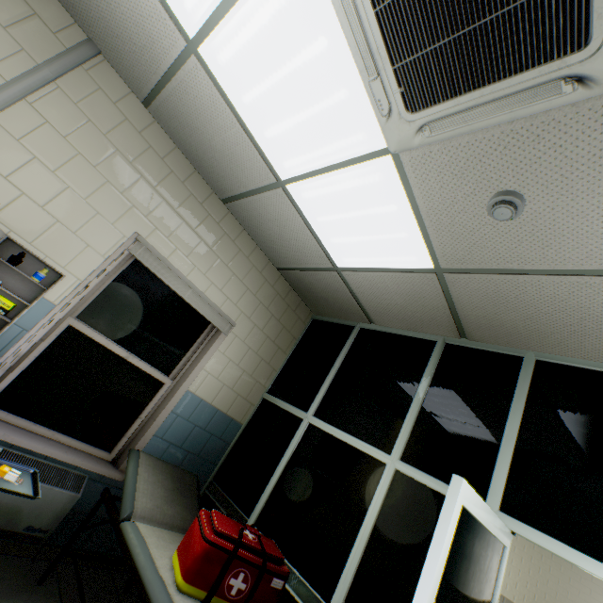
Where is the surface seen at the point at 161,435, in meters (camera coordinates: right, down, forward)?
(-1.38, 1.32, 2.96)

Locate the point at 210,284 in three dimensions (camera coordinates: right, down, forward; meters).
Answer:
(-0.96, -0.18, 3.18)

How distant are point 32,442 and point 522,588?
24.7ft

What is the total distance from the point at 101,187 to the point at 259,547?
2923mm

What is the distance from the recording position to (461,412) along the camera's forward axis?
2.47 m

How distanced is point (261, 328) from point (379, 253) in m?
1.79

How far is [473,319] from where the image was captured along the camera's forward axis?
8.32 ft

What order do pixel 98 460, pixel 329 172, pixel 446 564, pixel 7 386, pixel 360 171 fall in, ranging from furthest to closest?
pixel 98 460 > pixel 7 386 > pixel 329 172 > pixel 360 171 > pixel 446 564

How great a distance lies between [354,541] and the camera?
2285mm

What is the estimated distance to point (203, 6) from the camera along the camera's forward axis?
1.65 m

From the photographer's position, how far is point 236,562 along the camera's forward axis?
1.85 metres

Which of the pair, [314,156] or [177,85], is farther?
[177,85]

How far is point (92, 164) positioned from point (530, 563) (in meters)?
8.53

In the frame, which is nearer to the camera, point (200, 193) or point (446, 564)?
point (446, 564)

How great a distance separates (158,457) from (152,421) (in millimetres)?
383

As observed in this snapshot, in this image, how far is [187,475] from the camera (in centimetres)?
288

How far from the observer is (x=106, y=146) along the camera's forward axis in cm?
246

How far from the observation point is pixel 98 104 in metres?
2.39

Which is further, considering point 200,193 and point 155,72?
point 200,193

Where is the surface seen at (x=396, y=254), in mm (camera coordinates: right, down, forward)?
(756, -372, 2406)

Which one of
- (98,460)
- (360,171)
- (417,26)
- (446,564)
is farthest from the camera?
(98,460)

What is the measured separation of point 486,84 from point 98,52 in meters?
2.77

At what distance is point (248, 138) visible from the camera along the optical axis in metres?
2.26
